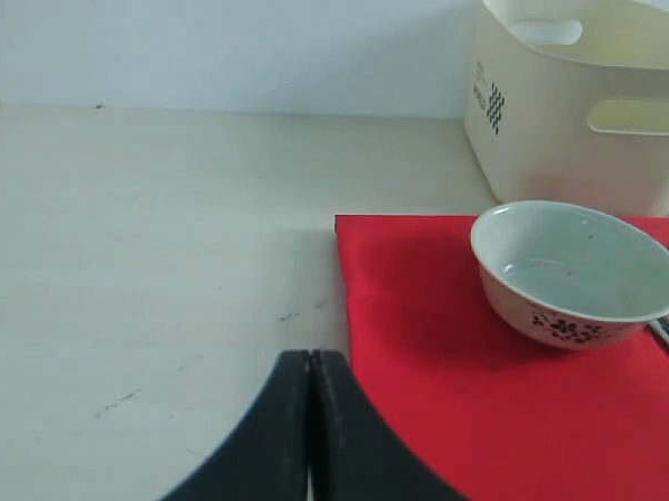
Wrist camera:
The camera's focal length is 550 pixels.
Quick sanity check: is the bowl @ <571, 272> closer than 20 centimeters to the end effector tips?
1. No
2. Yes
1
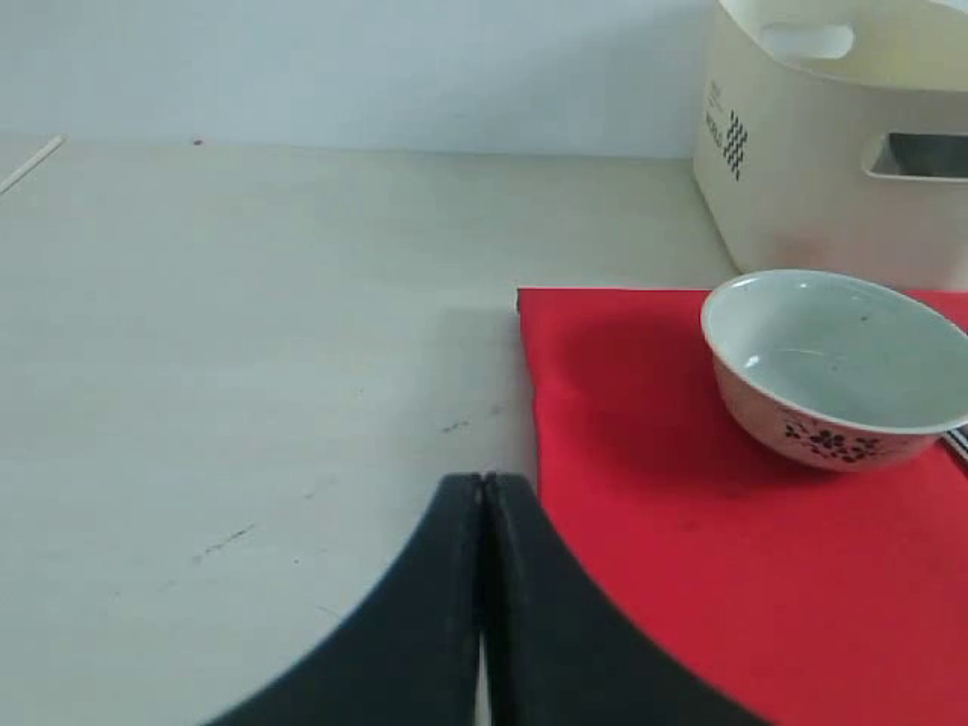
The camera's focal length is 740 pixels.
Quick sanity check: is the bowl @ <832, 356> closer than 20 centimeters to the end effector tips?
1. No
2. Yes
1
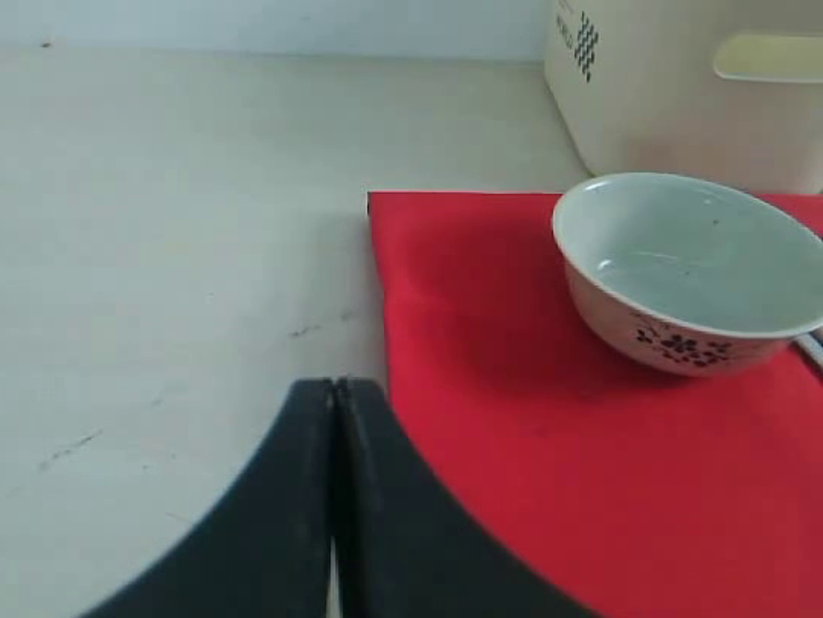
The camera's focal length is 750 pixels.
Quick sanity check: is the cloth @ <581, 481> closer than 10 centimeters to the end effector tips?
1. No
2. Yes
1
